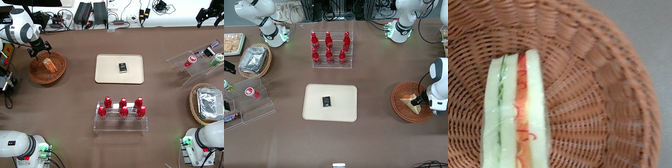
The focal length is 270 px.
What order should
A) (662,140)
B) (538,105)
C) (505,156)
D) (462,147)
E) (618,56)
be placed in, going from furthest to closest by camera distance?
(662,140)
(462,147)
(618,56)
(538,105)
(505,156)

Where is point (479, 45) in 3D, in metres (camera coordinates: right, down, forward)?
(-0.082, -0.039, 0.271)

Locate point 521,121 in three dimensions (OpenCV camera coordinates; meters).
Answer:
(-0.030, 0.030, 0.208)

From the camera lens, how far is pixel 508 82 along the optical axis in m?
0.231

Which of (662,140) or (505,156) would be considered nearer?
(505,156)

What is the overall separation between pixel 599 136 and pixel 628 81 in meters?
0.076

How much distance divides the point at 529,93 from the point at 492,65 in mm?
52

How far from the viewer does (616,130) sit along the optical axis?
0.284 meters

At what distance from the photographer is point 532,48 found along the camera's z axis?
10.88 inches

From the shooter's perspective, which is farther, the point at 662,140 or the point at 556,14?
the point at 662,140

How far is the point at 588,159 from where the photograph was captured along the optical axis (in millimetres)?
293

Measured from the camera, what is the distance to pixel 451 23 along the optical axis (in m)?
0.248

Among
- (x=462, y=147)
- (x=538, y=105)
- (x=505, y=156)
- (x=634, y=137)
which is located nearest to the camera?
(x=505, y=156)

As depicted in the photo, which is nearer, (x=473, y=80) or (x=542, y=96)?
(x=542, y=96)

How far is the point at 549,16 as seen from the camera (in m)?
0.249

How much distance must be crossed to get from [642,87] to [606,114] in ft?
0.186

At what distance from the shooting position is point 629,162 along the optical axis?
26.6 centimetres

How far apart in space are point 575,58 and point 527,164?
130 mm

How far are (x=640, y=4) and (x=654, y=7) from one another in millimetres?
15

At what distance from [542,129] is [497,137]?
0.035 m

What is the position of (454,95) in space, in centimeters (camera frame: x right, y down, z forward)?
(-11.1, 1.2, 27.6)

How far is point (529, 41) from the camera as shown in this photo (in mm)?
276

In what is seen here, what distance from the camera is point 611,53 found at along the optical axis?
244mm
